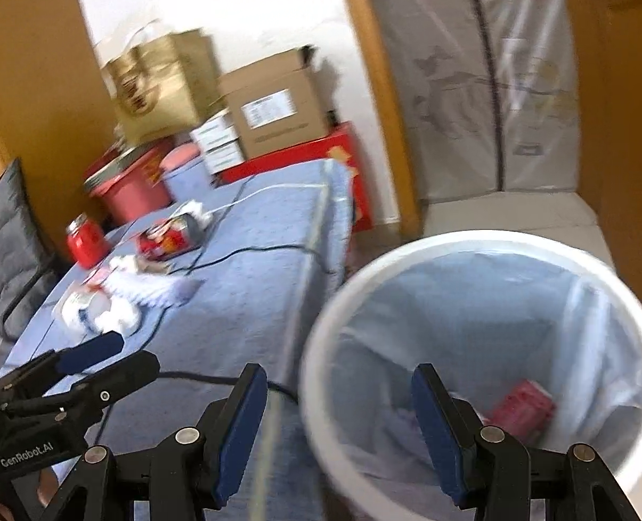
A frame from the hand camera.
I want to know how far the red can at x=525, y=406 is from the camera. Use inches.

8.4

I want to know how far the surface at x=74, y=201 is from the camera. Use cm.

86.9

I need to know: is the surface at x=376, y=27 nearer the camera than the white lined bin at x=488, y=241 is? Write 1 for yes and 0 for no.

0

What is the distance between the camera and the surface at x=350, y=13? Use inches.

29.9

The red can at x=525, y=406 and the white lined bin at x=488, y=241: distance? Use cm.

14.5

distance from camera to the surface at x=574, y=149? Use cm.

105.1

